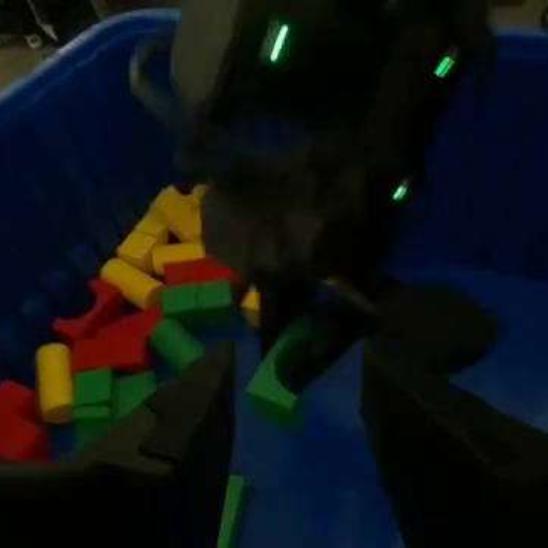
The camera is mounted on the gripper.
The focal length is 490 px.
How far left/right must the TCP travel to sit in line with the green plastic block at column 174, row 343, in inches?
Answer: 3.2 inches left or so.
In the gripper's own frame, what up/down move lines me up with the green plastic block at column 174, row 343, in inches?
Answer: The up/down move of the end effector in its own frame that lines it up with the green plastic block at column 174, row 343 is 5.4 inches down.
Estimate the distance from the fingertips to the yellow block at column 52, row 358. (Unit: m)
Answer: The fingertips are 0.360 meters from the yellow block at column 52, row 358.
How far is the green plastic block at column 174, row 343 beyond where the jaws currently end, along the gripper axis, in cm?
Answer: 27.2 centimeters or so.
